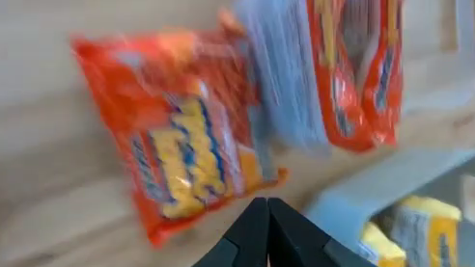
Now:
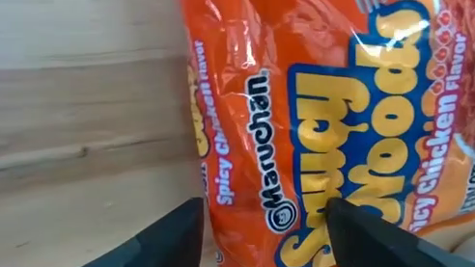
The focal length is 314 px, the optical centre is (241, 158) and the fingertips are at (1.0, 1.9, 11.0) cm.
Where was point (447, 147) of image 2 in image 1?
[237, 151]
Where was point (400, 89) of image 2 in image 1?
[200, 130]
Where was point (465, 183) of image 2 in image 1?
[257, 165]
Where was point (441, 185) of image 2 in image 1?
[243, 168]
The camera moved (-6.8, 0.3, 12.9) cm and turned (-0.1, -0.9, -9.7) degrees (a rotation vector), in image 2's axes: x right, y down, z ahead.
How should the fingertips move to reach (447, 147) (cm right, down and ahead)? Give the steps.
In image 1: (237, 151)
Lens distortion: small
With the camera's turn undone = (237, 151) rotated by (0.1, 0.9, 9.7) degrees = (243, 150)
Shift in x = 243 - 447 = -204 px
Pixels from centre = 243 - 241 = 2 px
Depth = (focal length · move right - pixels from centre · move ahead) / shift = (314 · (-6.8) - 2 · 12.9) / (-204) = (-2135.2 - 25.8) / (-204) = -2161 / (-204) = 10.6 cm
Right of the camera = (x - centre x) · depth / focal length = (447 - 241) · 10.6 / 314 = 7.0 cm
Down from the camera = (y - centre y) · depth / focal length = (147 - 158) · 10.6 / 314 = -0.4 cm
From the fingertips = (right, down, depth) - fingertips = (7.0, -0.4, 10.6) - (1.0, 1.9, 11.0) = (6.0, -2.3, -0.4) cm
Would closing now pinch that exact spot? no
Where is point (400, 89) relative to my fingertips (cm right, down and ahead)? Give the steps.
In image 1: (200, 130)
Lens distortion: small
With the camera's turn undone = (200, 130) rotated by (0.1, 0.9, 9.7) degrees = (210, 123)
Shift in x = 210 - 400 = -190 px
Pixels from centre = 210 - 241 = -31 px
Depth = (focal length · move right - pixels from centre · move ahead) / shift = (314 · (-6.8) - (-31) · 12.9) / (-190) = (-2135.2 - (-399.9)) / (-190) = -1735.3 / (-190) = 9.1 cm
Right of the camera = (x - centre x) · depth / focal length = (400 - 241) · 9.1 / 314 = 4.6 cm
Down from the camera = (y - centre y) · depth / focal length = (89 - 158) · 9.1 / 314 = -2.0 cm
From the fingertips = (right, down, depth) - fingertips = (4.6, -2.0, 9.1) - (1.0, 1.9, 11.0) = (3.6, -3.9, -1.9) cm
Would closing now pinch that exact spot? no
